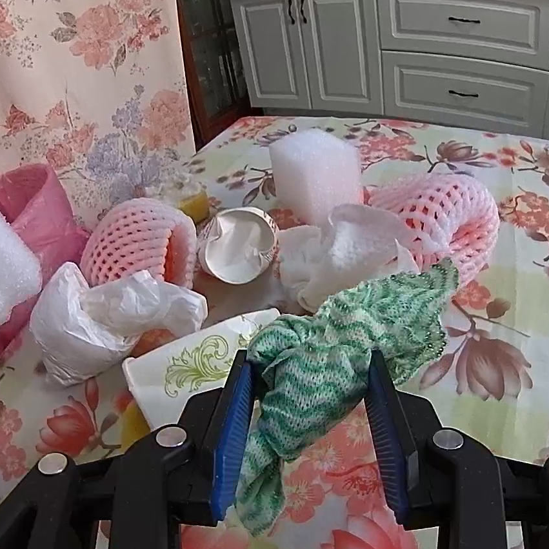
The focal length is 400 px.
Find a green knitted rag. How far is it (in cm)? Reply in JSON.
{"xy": [313, 359], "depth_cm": 11.6}
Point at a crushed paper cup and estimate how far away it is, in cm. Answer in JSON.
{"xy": [239, 240], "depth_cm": 26.9}
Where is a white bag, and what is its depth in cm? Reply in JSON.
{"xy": [84, 330], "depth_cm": 21.8}
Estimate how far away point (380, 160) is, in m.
0.404
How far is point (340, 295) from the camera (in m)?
0.137
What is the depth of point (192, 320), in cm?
21.4
